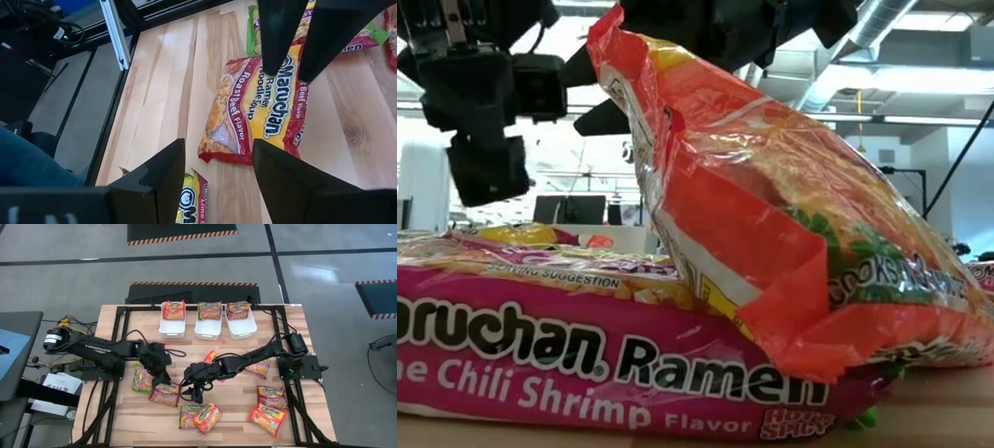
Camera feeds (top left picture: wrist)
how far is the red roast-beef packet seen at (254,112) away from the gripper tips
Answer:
4 in
